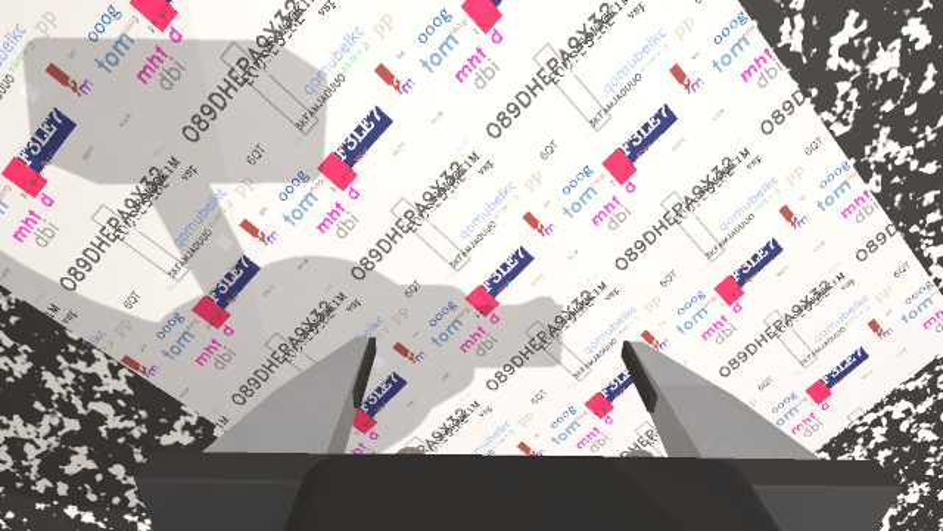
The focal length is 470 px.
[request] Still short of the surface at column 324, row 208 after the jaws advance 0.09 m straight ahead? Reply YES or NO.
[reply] NO
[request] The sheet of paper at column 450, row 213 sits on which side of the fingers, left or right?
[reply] left
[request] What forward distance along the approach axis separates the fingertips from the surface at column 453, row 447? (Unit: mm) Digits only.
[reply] 27
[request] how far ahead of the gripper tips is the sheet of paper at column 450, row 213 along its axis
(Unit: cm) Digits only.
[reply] 4.0
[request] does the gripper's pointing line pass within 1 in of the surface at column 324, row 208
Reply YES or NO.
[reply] NO
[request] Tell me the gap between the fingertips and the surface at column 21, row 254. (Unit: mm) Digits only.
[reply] 143
